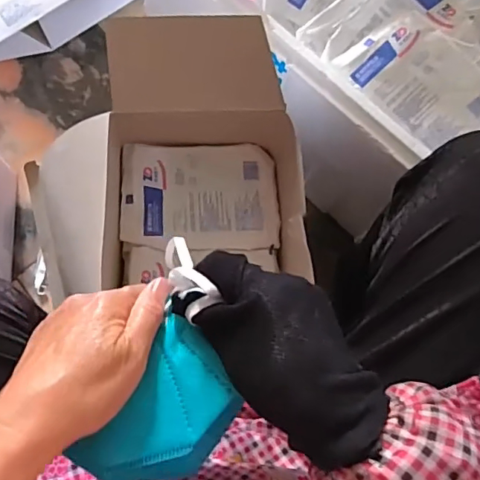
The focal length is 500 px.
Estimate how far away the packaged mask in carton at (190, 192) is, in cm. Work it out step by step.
Edges: (121, 197), (277, 197)
Actual size: about 19.1 cm
Apparent size = 277 - 121 = 156 px
Distance = focal length * actual size / apparent size = 500 * 19.1 / 156 = 61.2 cm
